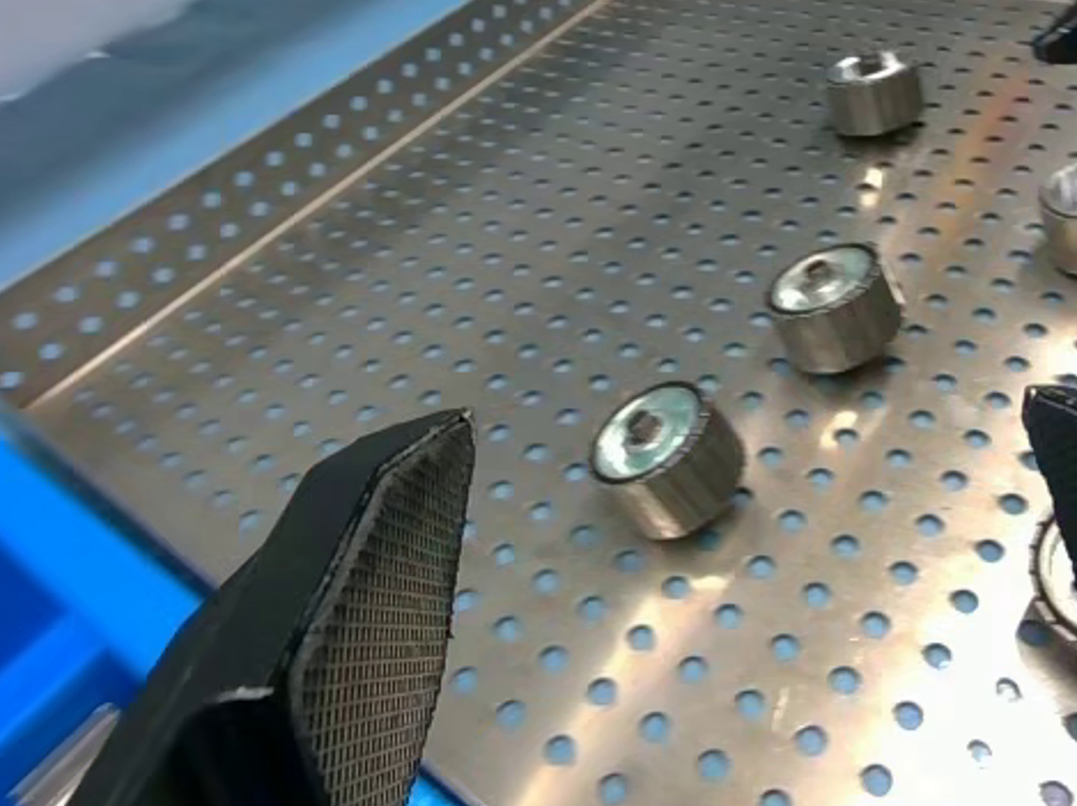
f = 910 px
**Question:** What gripper opening do I need for the small shiny metal roller at pixel (664,453)? Roughly is fine.
**Answer:** 3 cm

**Question:** Quick one: depth of the small shiny metal roller at pixel (664,453)?
(A) 91 cm
(B) 22 cm
(C) 57 cm
(D) 36 cm
**Answer:** (B) 22 cm

